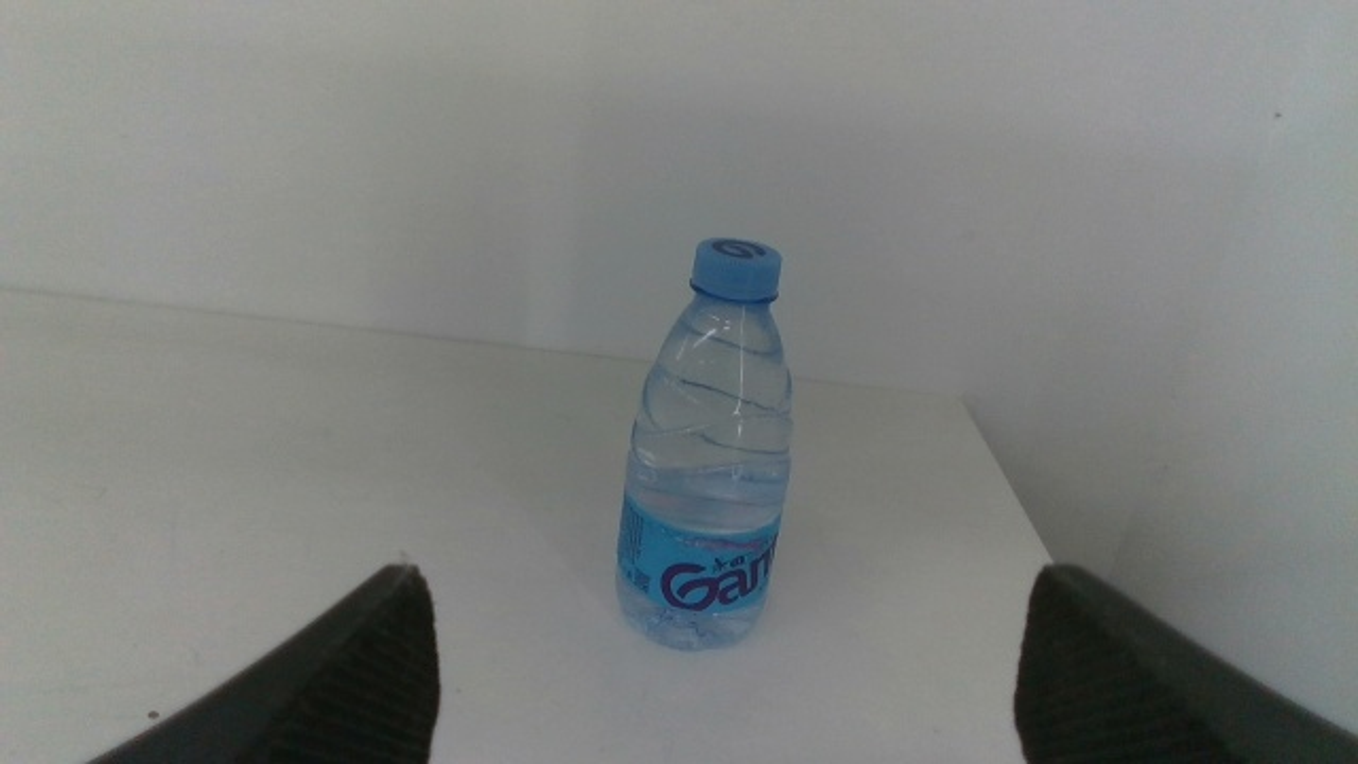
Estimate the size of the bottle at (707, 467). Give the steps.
Actual span ≈ 16.4 cm
Edge pixels: (685, 649), (736, 240)
Span in the image = sqrt((736 - 685)^2 + (649 - 240)^2) = 412 px
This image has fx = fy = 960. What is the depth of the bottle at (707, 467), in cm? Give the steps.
Distance from the camera = focal length * actual span / span in the image = 960 * 16.4 / 412 = 38.2 cm
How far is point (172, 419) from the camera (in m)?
0.512
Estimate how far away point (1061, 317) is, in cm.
63.1
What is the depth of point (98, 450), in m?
0.475
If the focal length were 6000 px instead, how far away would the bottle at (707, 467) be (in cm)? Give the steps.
Distance from the camera = focal length * actual span / span in the image = 6000 * 16.4 / 412 = 238.8 cm
